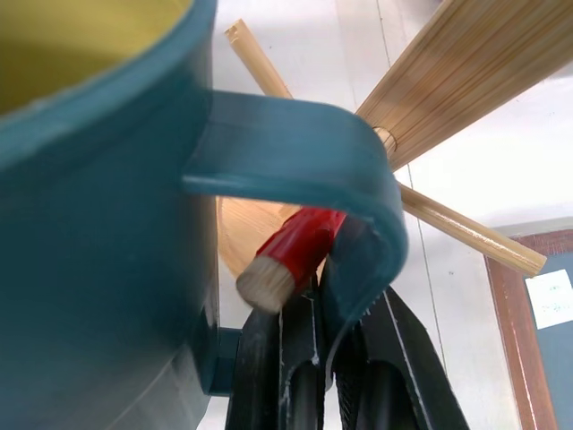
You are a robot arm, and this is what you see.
How far into the scene is the spot at pixel <557, 358>, counting from the camera? Use mm. A rough figure will do. Digits only. Answer: 248
Distance of the spot at pixel <489, 59> from the lens? Use mm. A rough figure will do. Digits only. Answer: 79
depth of the spot at pixel <521, 339>
Use mm. A rough figure will do. Digits only. Answer: 251
Along the viewing direction, how far away is the spot at pixel <477, 342>? Use mm. A rough figure will do. Digits only. Answer: 248
Depth reading at the spot at pixel <472, 227>? Use mm. A rough figure will do. Digits only. Answer: 122
Where along the depth axis is the spot at pixel <428, 34>, counting from the camera? Use mm. A rough figure will do. Digits only. Answer: 82
